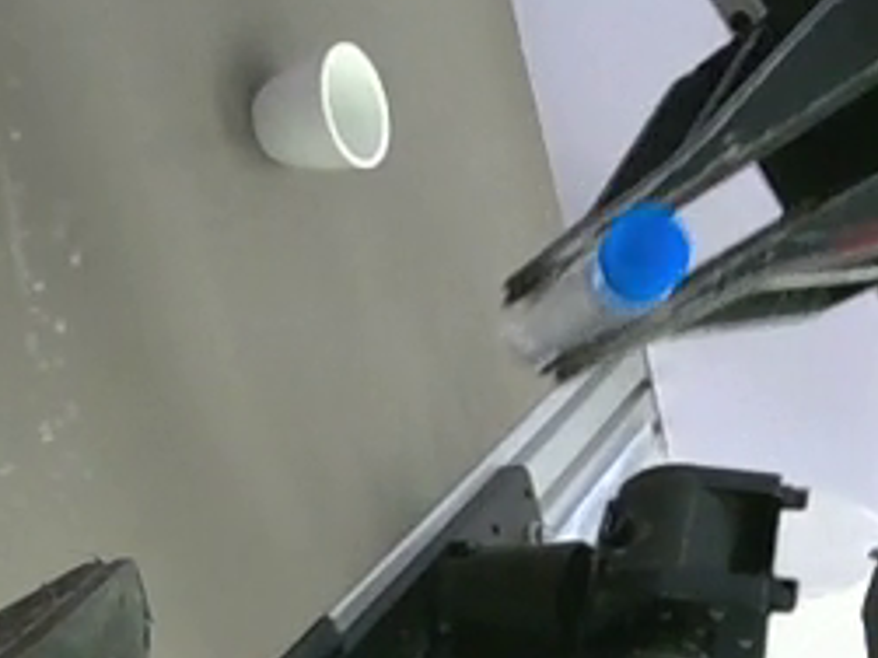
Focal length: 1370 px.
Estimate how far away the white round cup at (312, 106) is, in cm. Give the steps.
Real size ≈ 5.1 cm
Edge pixels: (253, 106), (386, 106)
Size in pixels = 386 - 253 = 133 px
Depth = focal length * real size / size in pixels = 1370 * 5.1 / 133 = 52.5 cm
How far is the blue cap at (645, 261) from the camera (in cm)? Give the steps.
Real size ≈ 1.5 cm
Edge pixels: (645, 204), (645, 306)
Size in pixels = 306 - 204 = 102 px
Depth = focal length * real size / size in pixels = 1370 * 1.5 / 102 = 20.1 cm
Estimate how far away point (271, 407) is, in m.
0.498
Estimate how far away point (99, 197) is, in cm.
42.6
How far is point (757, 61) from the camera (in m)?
0.273
